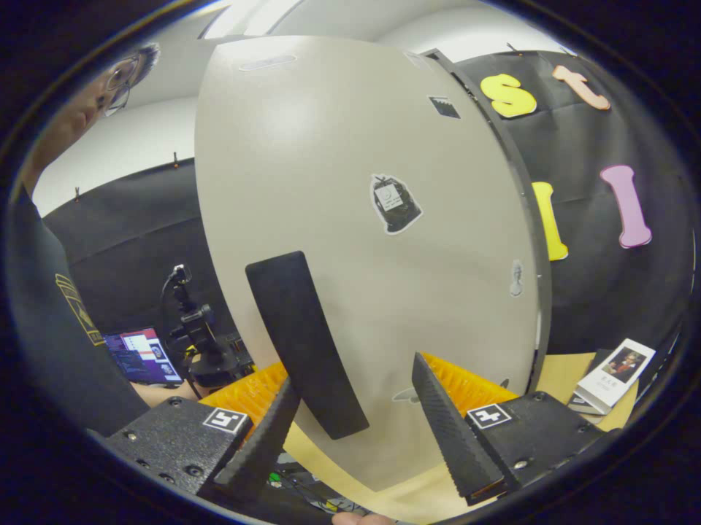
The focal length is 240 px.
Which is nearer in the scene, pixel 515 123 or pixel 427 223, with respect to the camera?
pixel 427 223

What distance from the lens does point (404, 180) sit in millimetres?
169

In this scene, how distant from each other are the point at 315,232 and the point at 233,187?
6.2 cm

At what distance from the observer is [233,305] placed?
12.4 cm

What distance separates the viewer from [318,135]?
0.145m

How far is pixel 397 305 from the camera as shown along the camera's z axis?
0.538 ft

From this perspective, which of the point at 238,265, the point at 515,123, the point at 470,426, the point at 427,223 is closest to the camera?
the point at 470,426

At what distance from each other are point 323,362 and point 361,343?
0.047 m

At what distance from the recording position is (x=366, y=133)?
15.9 centimetres

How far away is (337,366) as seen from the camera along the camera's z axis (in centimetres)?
11.5

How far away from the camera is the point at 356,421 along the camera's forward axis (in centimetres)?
12.1

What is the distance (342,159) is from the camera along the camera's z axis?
5.96 inches

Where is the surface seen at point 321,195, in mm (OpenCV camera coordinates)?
(-19, -49, 146)

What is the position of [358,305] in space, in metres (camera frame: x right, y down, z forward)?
(0.005, 0.032, 0.153)

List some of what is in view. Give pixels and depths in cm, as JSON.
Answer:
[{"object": "handle", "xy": [302, 343], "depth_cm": 10.9}]

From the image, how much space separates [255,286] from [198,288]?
116.5 cm

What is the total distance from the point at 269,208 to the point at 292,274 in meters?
0.056

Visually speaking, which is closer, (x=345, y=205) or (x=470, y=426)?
(x=470, y=426)
